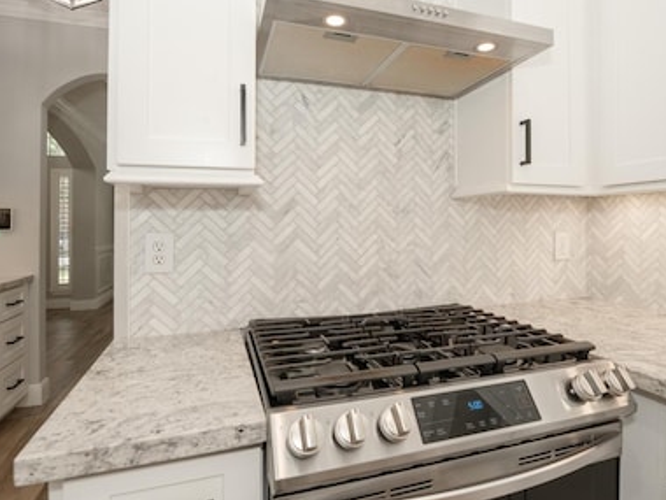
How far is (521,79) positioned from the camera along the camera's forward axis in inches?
60.4

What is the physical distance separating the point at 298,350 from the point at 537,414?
0.58 meters

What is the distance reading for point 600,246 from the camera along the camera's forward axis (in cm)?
189

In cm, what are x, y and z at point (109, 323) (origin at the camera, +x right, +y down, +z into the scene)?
(-303, 103, 699)

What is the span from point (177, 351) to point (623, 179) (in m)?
1.47

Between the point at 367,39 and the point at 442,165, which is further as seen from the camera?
the point at 442,165

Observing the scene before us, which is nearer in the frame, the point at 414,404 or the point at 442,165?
the point at 414,404

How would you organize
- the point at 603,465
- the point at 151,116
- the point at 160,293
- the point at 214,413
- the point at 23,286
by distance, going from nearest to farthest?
the point at 214,413
the point at 603,465
the point at 151,116
the point at 160,293
the point at 23,286

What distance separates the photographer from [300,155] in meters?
1.68

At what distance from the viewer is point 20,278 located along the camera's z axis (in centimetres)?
350

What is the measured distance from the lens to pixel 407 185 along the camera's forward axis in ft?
5.85

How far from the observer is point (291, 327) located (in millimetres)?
1460

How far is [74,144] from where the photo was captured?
7220 millimetres

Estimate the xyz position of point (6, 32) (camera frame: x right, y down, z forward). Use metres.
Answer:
(-2.26, -1.53, 3.71)

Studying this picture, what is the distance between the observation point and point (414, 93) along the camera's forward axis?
1.79 metres

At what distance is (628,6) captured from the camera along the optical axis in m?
1.45

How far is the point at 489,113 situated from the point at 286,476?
1348mm

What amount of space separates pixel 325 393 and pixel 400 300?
2.92 ft

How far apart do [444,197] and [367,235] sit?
14.1 inches

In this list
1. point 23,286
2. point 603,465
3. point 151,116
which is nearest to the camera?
point 603,465

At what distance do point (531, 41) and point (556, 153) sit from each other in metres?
0.44

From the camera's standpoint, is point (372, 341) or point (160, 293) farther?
point (160, 293)

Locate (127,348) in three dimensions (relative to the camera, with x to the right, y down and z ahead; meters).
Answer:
(-0.57, 0.28, 1.41)
